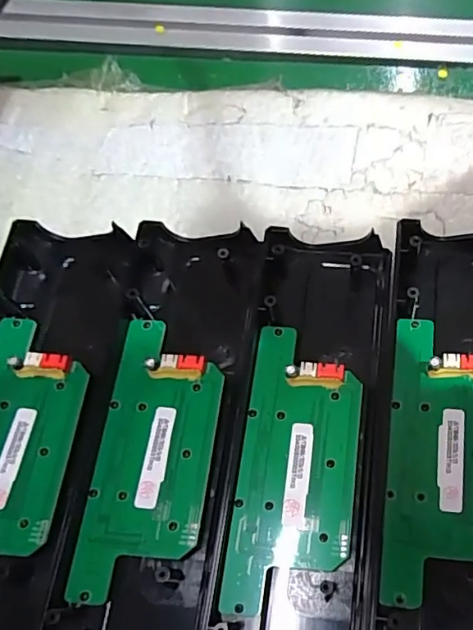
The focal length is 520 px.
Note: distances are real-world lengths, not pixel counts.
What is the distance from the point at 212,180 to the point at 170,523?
0.666 feet

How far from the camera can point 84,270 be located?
1.046ft

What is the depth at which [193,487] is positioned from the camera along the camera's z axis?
238 mm

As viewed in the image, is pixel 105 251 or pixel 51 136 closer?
pixel 105 251

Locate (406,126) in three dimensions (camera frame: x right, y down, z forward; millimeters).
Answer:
(108, -112, 334)

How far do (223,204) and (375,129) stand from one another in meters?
0.106

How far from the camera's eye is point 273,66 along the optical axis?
1.288 feet

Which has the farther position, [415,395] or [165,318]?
[165,318]

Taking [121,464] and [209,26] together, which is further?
[209,26]

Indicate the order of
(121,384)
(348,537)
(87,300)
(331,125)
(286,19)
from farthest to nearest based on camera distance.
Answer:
1. (286,19)
2. (331,125)
3. (87,300)
4. (121,384)
5. (348,537)

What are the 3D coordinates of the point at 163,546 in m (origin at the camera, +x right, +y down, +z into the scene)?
(-0.032, 0.106, 0.226)

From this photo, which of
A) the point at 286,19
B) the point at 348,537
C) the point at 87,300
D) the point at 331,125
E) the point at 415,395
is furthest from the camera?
the point at 286,19

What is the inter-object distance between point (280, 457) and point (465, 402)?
0.093 meters

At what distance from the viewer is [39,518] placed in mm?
245

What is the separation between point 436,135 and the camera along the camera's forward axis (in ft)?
1.072

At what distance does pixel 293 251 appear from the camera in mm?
297

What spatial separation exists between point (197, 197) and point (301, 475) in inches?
7.14

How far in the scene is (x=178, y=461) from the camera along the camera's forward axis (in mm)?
245

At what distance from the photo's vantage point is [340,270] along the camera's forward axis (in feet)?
0.961

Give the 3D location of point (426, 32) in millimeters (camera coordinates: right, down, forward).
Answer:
(136, -190, 385)

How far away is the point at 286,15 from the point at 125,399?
0.298 meters

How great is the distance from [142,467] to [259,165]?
0.634 ft

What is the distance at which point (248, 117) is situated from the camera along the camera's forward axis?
0.357 meters
